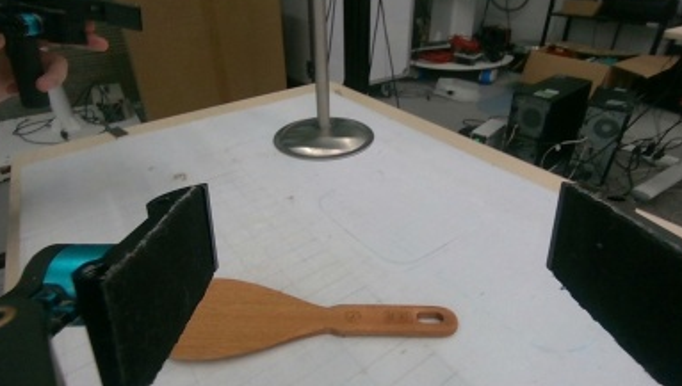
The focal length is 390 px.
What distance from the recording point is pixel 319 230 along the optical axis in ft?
1.279

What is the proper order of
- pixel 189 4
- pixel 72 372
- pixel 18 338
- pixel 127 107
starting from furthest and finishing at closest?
pixel 127 107 > pixel 189 4 > pixel 72 372 > pixel 18 338

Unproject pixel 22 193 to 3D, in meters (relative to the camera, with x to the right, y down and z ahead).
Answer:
(-0.388, 0.000, 0.467)

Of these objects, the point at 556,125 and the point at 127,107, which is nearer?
the point at 556,125

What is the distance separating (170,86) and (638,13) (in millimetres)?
2824

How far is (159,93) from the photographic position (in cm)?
183.2

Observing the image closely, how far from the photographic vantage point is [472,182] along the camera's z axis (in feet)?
1.508

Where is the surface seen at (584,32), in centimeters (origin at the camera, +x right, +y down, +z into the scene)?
(183.1, -120.3, 286.6)

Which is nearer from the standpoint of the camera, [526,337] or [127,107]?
[526,337]

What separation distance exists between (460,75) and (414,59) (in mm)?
374

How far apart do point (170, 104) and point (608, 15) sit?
2.767 meters

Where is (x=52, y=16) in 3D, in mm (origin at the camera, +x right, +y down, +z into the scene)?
(-221, -135, 292)

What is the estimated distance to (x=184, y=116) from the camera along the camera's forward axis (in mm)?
693

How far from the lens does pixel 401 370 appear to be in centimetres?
26.1

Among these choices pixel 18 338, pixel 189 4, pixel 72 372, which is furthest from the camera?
pixel 189 4

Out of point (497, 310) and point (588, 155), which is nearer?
point (497, 310)

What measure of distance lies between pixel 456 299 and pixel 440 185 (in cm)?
17.5

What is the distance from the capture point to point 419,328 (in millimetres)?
279

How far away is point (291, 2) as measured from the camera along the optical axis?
2340 mm

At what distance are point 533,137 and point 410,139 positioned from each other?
4.182ft

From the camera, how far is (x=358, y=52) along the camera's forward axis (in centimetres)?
144.9

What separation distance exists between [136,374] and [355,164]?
0.448 meters

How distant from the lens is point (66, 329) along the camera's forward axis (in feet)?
0.966
